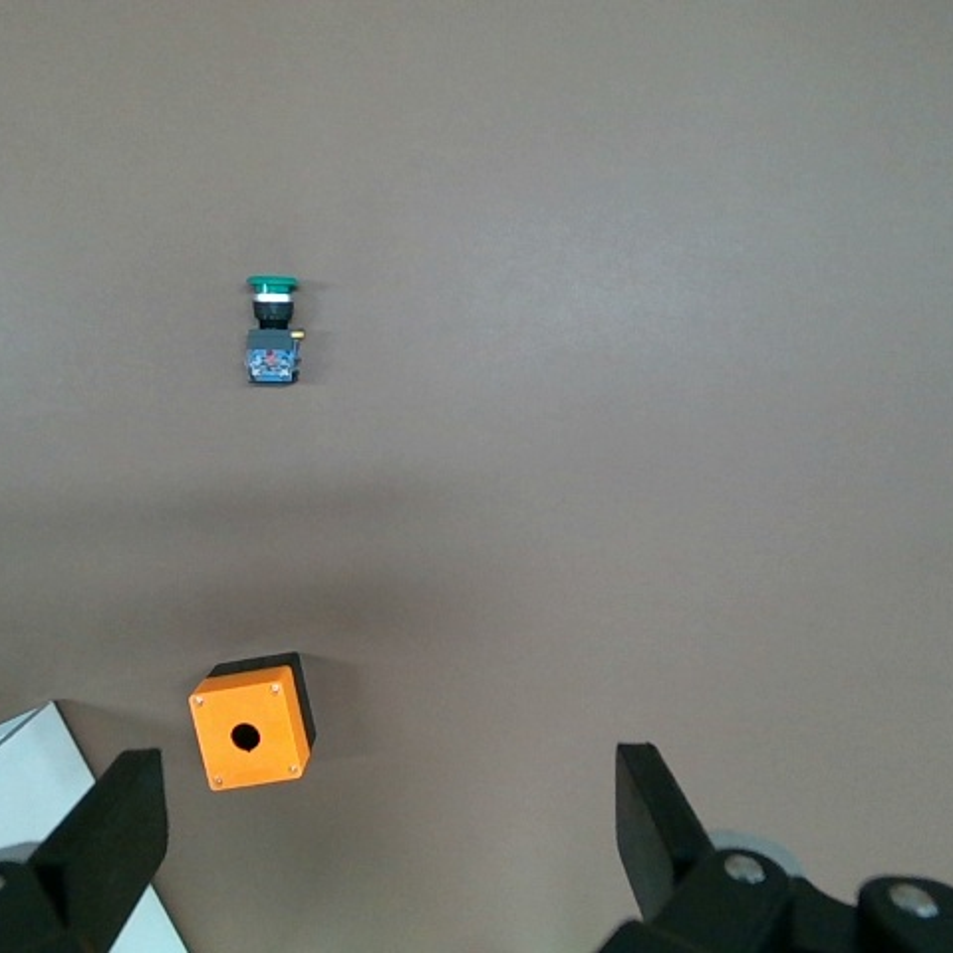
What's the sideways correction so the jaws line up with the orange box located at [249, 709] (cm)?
left 13.0 cm
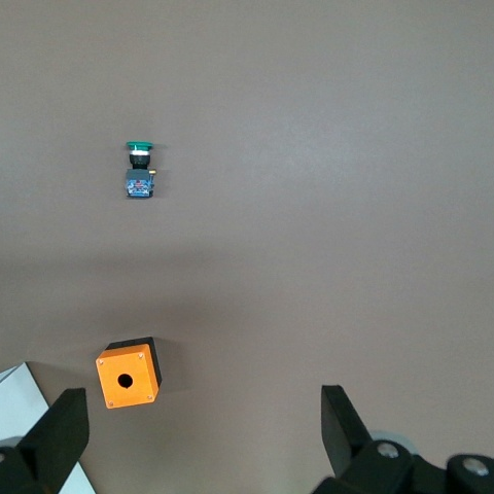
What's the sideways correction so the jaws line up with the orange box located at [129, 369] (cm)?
left 13.2 cm
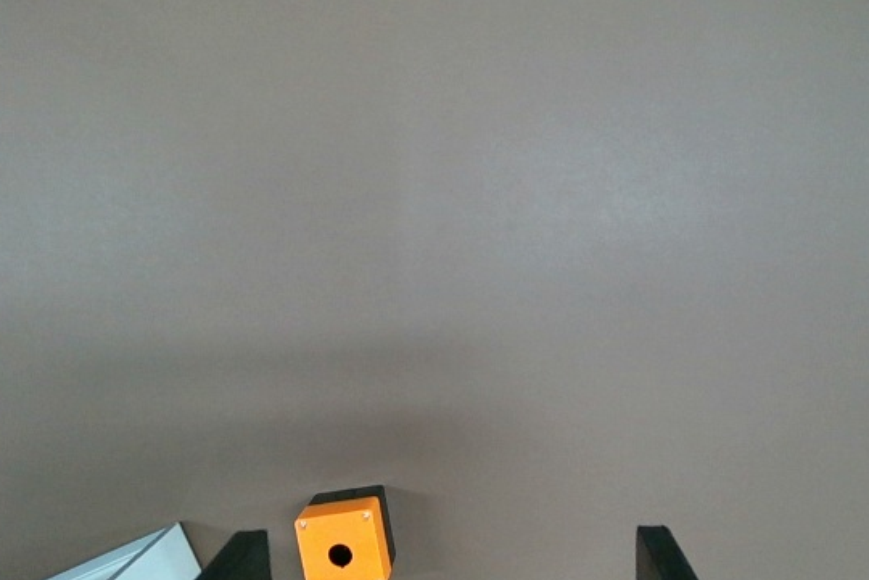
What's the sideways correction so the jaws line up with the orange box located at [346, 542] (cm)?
left 12.1 cm
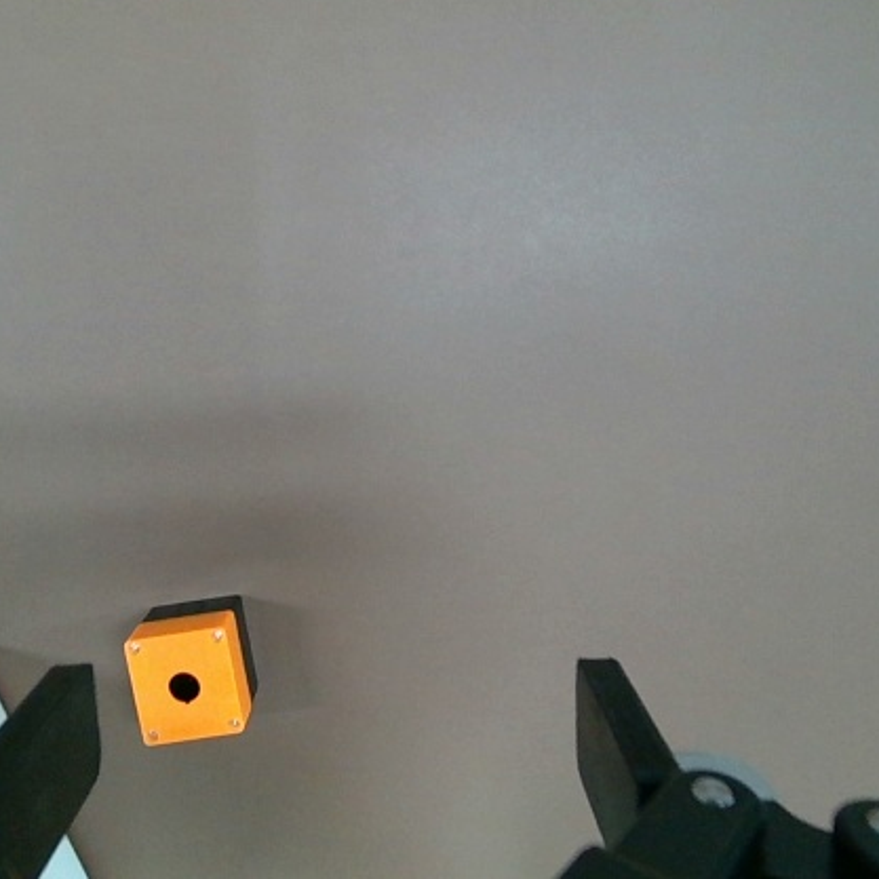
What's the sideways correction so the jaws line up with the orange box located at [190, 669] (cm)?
left 12.5 cm
